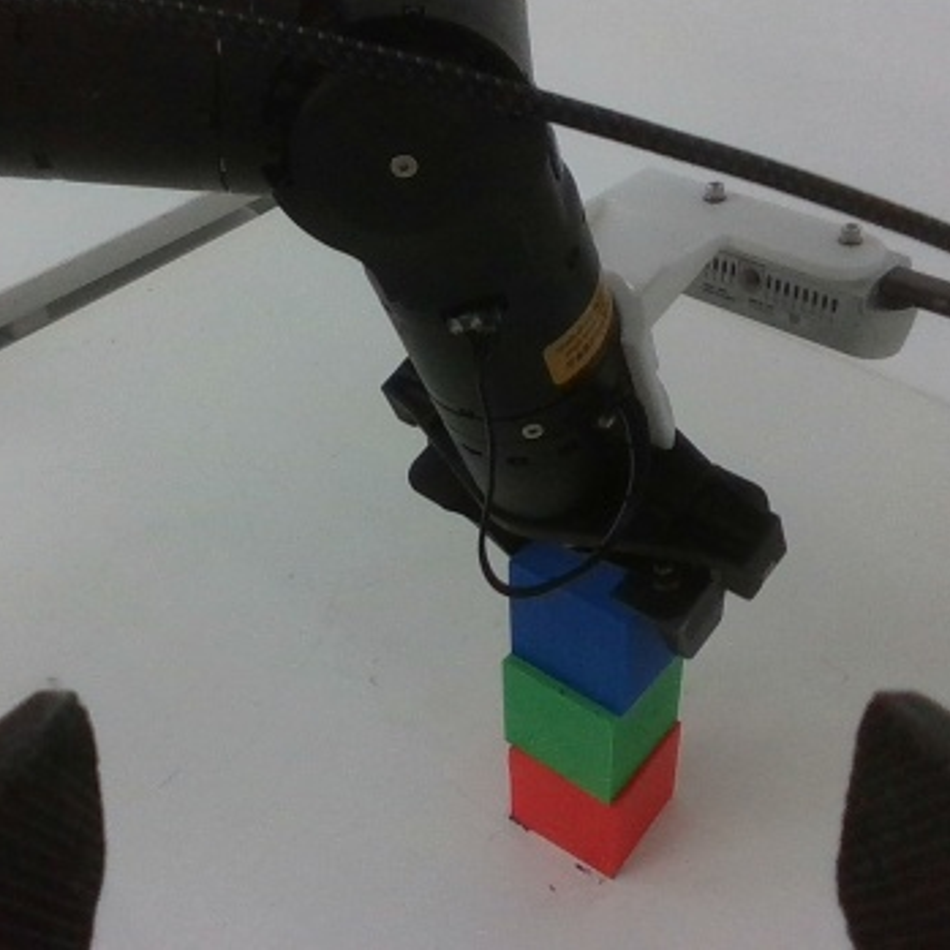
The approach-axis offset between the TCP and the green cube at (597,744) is 28.7 centimeters.
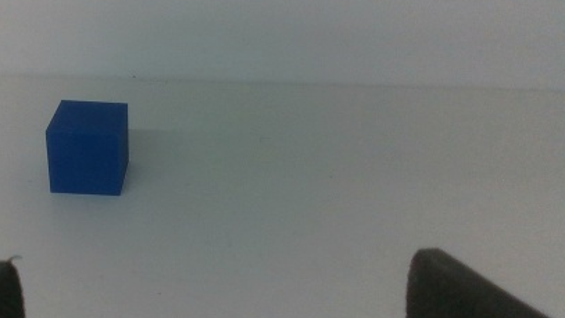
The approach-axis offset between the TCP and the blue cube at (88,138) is 30.3 centimeters.
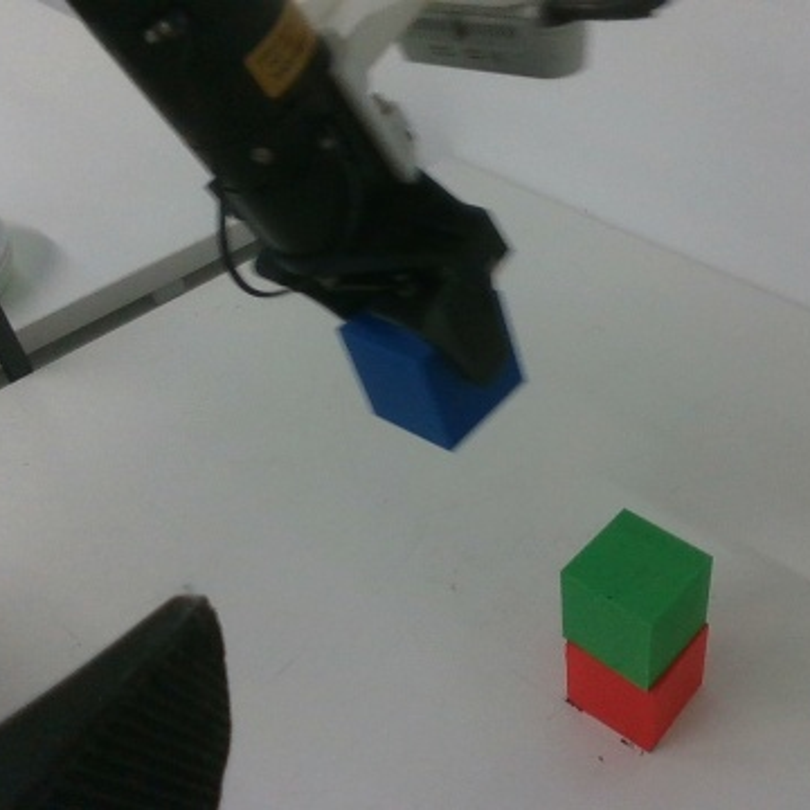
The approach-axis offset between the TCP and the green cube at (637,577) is 30.2 centimeters.
